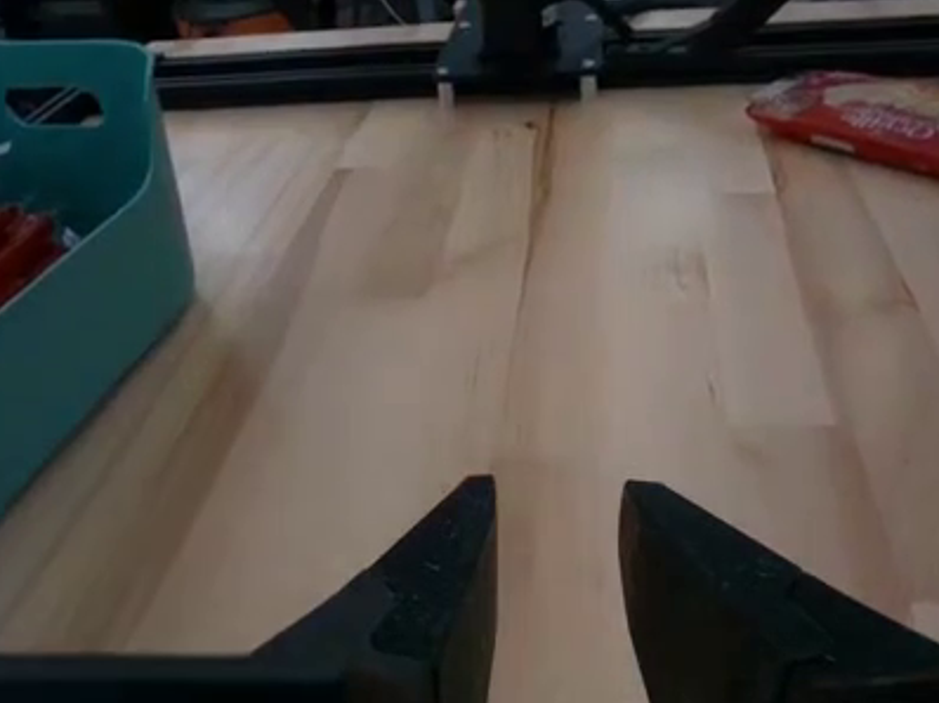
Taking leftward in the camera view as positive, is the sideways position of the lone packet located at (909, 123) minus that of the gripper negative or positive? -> negative
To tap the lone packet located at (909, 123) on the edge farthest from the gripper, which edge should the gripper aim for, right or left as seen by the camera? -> right
